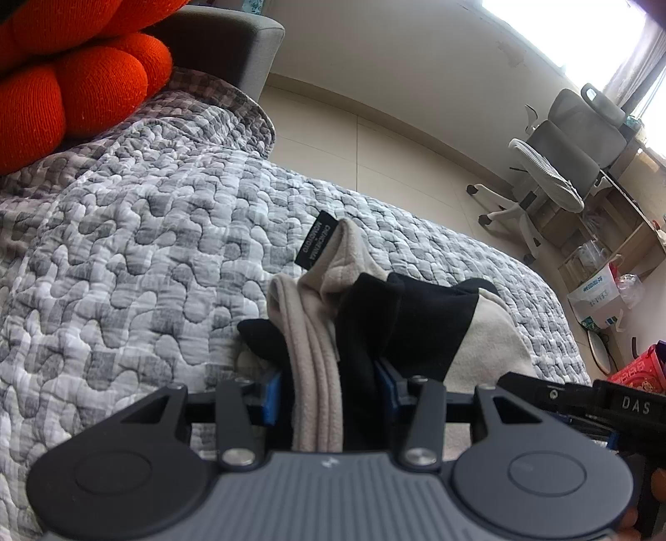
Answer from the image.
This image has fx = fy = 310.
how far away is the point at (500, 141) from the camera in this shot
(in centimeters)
175.4 centimeters
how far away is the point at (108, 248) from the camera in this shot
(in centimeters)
16.4 centimeters
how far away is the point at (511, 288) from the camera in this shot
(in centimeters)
32.7 centimeters
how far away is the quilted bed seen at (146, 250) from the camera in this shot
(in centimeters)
17.5 centimeters
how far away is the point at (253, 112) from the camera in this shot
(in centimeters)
43.2 centimeters
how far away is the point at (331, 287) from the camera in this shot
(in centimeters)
13.9 centimeters
